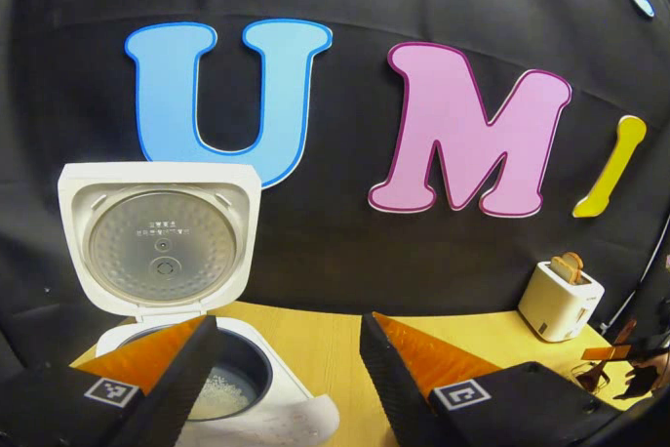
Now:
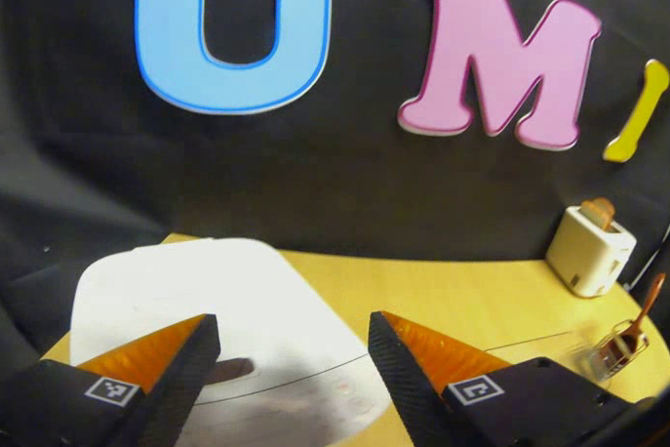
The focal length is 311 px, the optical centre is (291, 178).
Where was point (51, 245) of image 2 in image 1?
[52, 287]
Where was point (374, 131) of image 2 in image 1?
[348, 209]
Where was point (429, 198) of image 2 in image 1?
[399, 263]
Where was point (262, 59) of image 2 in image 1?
[248, 146]
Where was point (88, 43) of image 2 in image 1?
[93, 113]
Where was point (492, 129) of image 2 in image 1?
[456, 205]
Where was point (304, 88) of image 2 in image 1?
[284, 175]
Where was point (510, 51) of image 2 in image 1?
[475, 131]
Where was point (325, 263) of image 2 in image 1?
[306, 318]
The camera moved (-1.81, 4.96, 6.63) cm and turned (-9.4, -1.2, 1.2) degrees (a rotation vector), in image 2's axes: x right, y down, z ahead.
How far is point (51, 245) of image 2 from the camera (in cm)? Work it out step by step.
In image 1: (52, 287)
Lens distortion: too large to triangulate
Depth ≈ 56.9 cm
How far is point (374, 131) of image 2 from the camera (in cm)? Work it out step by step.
In image 1: (348, 209)
Lens distortion: too large to triangulate
Depth ≈ 44.8 cm
